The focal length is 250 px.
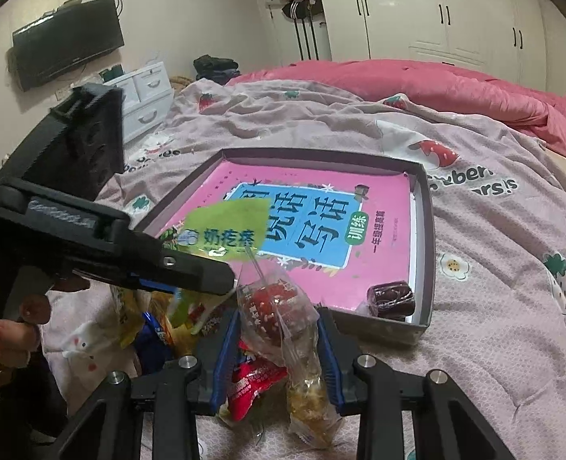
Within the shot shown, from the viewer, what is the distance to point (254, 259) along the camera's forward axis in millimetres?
136

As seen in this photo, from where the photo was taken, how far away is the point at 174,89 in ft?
4.651

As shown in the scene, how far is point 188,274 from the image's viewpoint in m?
0.117

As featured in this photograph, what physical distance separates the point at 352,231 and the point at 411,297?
10.3 centimetres

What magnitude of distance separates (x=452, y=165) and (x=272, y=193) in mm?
255

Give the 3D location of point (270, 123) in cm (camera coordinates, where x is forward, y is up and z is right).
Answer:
(49.2, 22.7, -2.5)

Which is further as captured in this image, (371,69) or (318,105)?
(371,69)

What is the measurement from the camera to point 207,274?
0.411 feet

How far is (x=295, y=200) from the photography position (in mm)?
291

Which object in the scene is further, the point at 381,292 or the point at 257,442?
the point at 381,292

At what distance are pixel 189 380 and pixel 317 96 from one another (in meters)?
0.624

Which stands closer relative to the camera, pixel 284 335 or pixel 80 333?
pixel 284 335

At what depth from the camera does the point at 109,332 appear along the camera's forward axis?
0.184 metres

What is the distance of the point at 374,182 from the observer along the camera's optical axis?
29.6 centimetres

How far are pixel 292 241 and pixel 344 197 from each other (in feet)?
0.300

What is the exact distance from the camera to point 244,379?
0.106 m

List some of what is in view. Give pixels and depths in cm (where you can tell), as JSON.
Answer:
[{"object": "pink quilt", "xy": [462, 90]}, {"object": "dark wrapped candy", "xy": [391, 297], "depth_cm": 15.0}, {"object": "red sweet", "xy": [277, 302], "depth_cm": 10.4}, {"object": "red packet", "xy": [253, 384], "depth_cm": 10.4}]

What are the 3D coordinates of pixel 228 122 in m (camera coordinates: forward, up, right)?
(0.483, 0.231, -0.113)
